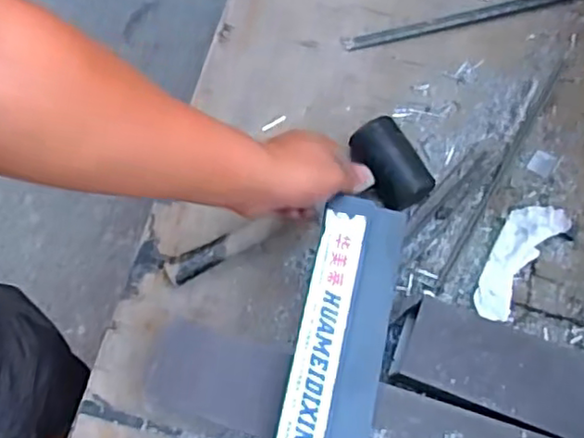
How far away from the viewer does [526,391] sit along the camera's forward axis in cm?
60.8

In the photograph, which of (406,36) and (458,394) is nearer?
(458,394)

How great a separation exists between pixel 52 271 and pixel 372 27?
928mm

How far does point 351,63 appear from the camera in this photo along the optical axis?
78.7cm

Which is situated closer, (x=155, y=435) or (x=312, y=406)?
(x=312, y=406)

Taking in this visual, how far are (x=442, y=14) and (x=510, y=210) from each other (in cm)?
26.7

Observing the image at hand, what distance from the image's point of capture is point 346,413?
1.816ft

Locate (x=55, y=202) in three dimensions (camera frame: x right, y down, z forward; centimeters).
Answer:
(-55.0, -3.9, 144.4)

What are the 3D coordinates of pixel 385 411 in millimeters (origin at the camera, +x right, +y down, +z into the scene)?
(83, 172, 580)

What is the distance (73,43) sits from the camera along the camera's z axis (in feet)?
1.221

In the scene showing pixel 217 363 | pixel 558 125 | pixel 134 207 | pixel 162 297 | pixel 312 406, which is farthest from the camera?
pixel 134 207

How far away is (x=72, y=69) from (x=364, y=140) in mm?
404

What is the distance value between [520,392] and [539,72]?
404 millimetres

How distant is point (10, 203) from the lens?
1.437 metres

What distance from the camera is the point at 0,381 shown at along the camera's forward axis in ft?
2.076

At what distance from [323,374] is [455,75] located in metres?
0.438

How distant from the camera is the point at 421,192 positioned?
691mm

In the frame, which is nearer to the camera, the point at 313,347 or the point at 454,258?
the point at 313,347

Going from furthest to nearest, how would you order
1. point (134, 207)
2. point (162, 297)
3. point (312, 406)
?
point (134, 207) → point (162, 297) → point (312, 406)

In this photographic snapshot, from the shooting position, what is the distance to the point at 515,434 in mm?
586

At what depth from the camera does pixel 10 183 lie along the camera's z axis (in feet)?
4.768

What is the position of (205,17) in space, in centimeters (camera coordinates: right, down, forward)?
(-22.9, -53.1, 163.8)

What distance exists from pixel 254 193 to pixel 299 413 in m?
0.186
